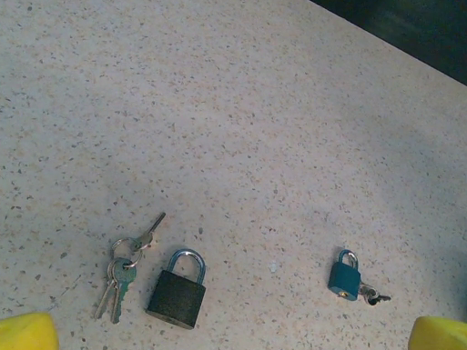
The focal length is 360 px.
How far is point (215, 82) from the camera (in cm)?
34.6
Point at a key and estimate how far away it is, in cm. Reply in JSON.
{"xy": [124, 277], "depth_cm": 22.3}
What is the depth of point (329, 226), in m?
0.32
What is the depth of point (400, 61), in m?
0.55
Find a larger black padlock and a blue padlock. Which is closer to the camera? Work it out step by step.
Larger black padlock: pixel (177, 296), depth ≈ 22.4 cm
Blue padlock: pixel (345, 275), depth ≈ 29.2 cm
Depths: 22.4 < 29.2
Answer: larger black padlock
